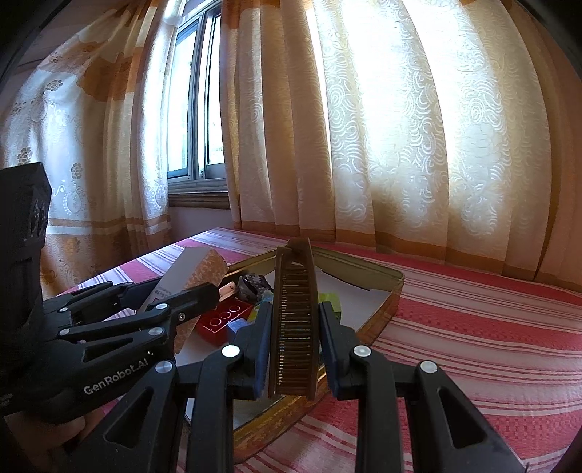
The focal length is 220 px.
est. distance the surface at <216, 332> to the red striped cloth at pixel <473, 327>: 32 cm.
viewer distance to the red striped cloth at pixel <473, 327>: 22 cm.
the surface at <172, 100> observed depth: 73 cm.
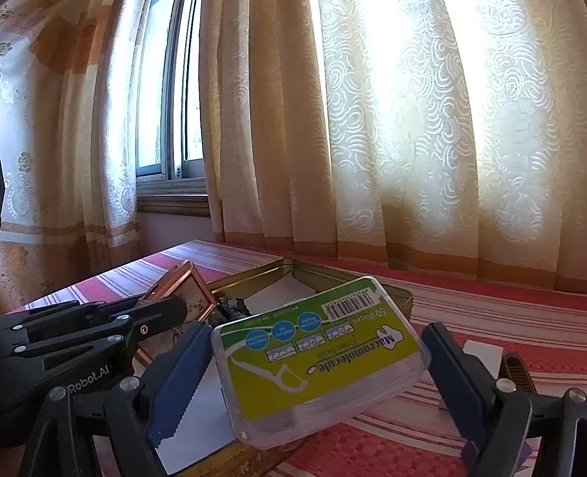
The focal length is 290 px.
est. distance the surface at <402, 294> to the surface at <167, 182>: 88 cm.
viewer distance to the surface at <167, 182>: 91 cm.
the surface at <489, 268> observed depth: 39 cm.
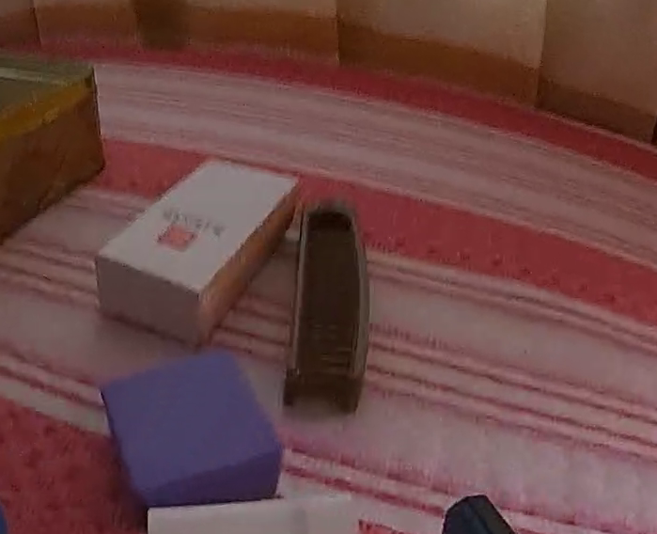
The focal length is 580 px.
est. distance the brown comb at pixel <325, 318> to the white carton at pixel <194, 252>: 5 cm.
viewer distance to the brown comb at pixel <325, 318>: 18 cm.
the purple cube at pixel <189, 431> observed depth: 13 cm.
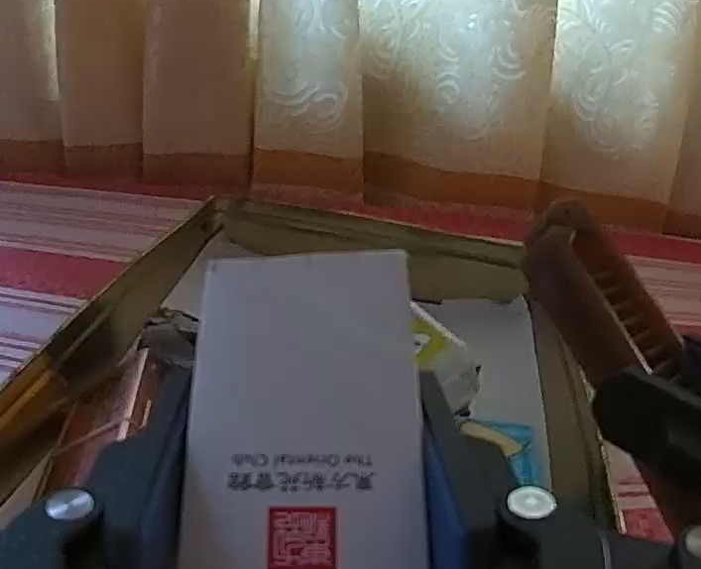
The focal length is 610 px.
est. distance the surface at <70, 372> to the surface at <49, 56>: 33 cm.
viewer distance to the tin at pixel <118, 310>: 25 cm.
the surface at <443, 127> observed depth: 49 cm.
